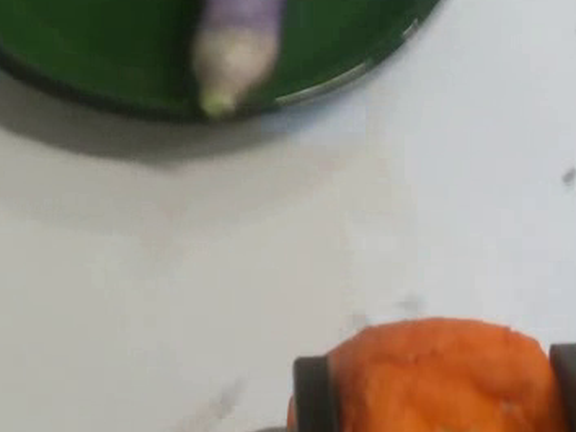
**Question:** From the camera, how far is the spot at (170,409)?
1: 48 cm 2: 34 cm
**Answer:** 2

**Question:** Straight-line distance, the spot at (170,409) to the spot at (364,294)?
1: 8 cm 2: 2 cm 3: 17 cm 4: 4 cm
**Answer:** 1

**Question:** Compute the depth of the spot at (364,294) in camera coordinates.
1: 21 cm 2: 36 cm 3: 63 cm 4: 12 cm
**Answer:** 2

**Question:** Please tell me the depth of the spot at (428,163) as seen from the camera.
1: 39 cm 2: 61 cm
**Answer:** 1

**Question:** Tell me the distance from the viewpoint to the spot at (384,224).
1: 37 cm 2: 81 cm 3: 175 cm
**Answer:** 1

**Question:** Tell me the distance between the spot at (575,35) and the spot at (428,163).
1: 9 cm 2: 18 cm 3: 26 cm 4: 13 cm
**Answer:** 1

**Question:** Range to the spot at (575,35)?
1: 42 cm 2: 25 cm
**Answer:** 1

**Question:** Distance of the spot at (421,175) relative to the spot at (379,400)?
1: 23 cm 2: 50 cm 3: 108 cm
**Answer:** 1

